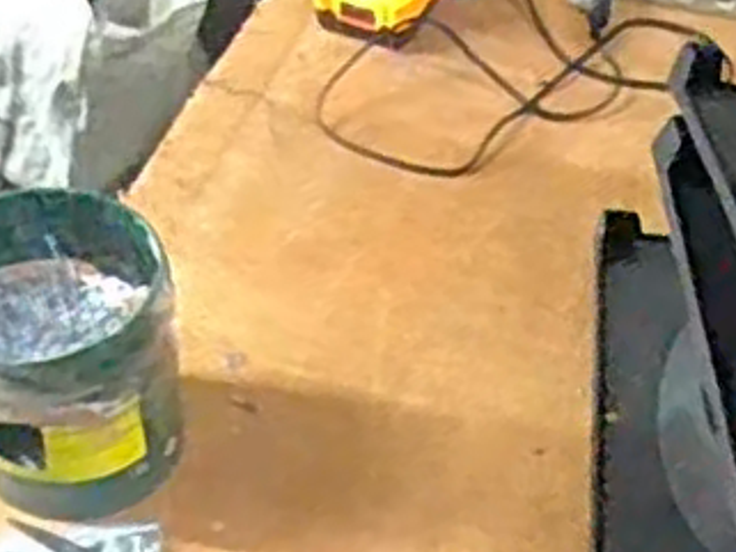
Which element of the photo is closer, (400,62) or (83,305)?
(83,305)

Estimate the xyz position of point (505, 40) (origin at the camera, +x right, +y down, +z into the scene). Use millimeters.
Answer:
(103, -172, 957)

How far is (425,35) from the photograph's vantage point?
940mm

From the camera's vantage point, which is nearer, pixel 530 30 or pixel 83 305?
pixel 83 305

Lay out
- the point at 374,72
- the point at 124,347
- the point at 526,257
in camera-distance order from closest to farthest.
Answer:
the point at 124,347
the point at 526,257
the point at 374,72

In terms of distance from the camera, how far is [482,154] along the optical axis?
2.849 feet

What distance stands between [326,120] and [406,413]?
0.832 ft

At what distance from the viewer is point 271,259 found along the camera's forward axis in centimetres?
79.4

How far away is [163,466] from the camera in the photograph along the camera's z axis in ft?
2.157

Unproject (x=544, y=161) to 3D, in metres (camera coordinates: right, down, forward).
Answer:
(0.120, -0.077, 0.869)

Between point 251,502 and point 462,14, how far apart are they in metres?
0.462

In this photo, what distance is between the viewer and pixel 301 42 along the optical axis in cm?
93.9

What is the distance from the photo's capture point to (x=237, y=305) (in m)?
0.763

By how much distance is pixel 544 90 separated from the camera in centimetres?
91.4

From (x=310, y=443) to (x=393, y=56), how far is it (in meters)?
0.338

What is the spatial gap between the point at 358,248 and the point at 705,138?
9.89 inches

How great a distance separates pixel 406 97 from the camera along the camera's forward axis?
899mm

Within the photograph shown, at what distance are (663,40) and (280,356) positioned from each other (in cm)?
40.5

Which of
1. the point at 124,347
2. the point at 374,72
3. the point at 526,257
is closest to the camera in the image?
the point at 124,347

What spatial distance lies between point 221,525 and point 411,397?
0.132 m

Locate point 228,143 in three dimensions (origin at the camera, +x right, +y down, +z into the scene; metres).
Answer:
(-0.089, -0.086, 0.868)

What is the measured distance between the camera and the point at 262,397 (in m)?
0.712

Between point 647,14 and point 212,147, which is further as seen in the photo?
point 647,14
